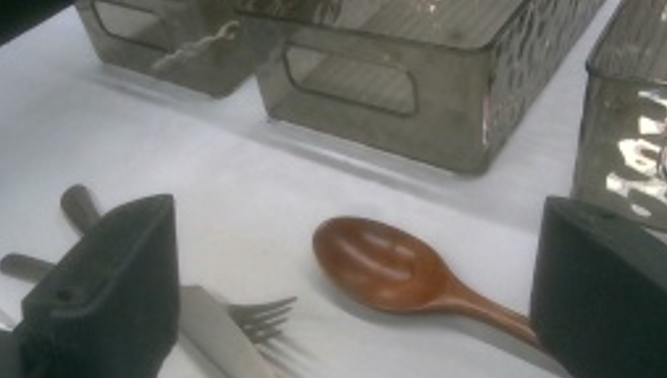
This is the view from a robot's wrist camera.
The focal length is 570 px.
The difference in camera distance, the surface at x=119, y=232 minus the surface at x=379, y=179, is -233 mm.
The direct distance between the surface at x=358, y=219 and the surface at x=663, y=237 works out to 134 mm.
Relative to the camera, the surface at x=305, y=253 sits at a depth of 284 mm.
